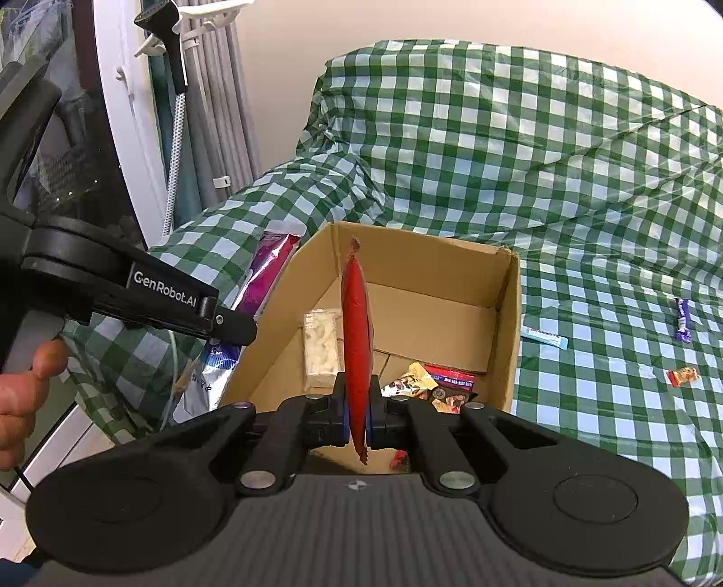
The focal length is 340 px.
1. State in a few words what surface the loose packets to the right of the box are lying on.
A green and white checkered cloth
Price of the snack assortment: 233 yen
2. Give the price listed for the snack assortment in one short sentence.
The snack assortment is priced at 233 yen.
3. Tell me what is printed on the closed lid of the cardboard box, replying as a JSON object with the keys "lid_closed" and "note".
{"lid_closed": false, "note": "The cardboard box is open at the top, with packets visible inside, so there is no closed lid to read."}
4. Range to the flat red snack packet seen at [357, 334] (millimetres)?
107mm
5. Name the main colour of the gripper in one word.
Black
